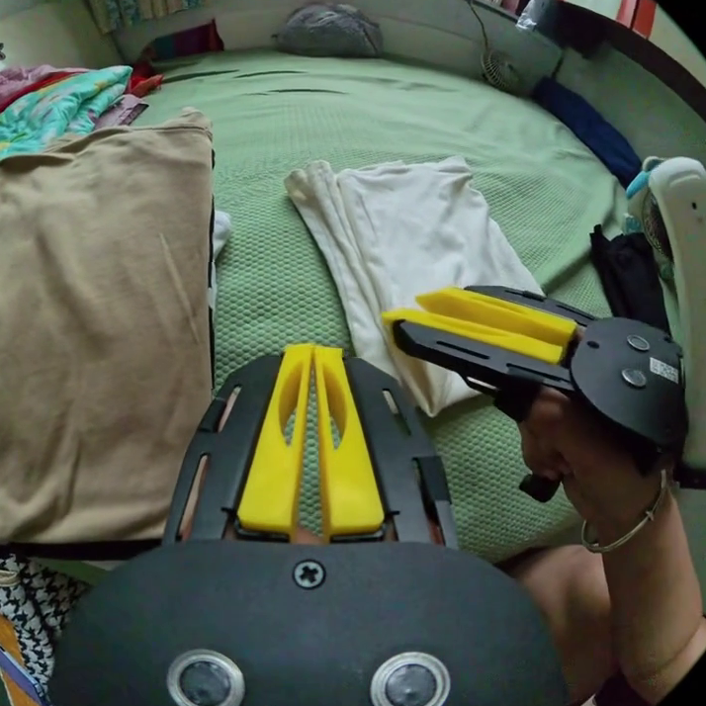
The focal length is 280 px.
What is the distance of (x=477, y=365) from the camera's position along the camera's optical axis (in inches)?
5.27

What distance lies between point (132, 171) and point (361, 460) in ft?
0.838

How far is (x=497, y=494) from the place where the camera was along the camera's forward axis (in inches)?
9.32

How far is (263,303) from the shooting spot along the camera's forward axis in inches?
9.93

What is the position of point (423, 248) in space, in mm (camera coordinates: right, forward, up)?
(84, 307, 120)

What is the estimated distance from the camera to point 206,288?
0.183m

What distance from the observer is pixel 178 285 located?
162mm

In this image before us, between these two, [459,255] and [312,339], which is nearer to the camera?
[312,339]

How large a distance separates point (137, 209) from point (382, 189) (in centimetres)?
27.6

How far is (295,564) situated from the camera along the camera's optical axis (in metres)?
0.046

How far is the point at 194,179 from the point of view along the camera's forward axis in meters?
0.168

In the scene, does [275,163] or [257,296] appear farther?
[275,163]

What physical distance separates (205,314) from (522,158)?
0.734 m

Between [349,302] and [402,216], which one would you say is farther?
[402,216]

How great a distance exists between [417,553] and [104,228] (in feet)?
0.803

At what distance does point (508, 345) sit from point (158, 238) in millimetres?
232

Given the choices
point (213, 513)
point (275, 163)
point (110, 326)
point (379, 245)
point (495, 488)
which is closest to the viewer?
point (213, 513)

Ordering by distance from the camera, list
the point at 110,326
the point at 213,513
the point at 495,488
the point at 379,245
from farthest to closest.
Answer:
the point at 379,245 > the point at 495,488 > the point at 110,326 > the point at 213,513

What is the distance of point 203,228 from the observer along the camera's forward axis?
0.175 m

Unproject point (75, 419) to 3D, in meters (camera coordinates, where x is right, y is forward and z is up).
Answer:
(-0.175, 0.116, -0.042)

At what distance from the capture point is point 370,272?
0.269 metres

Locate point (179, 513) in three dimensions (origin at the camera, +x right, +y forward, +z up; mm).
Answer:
(-44, 55, -42)

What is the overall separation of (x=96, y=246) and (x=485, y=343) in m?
0.253
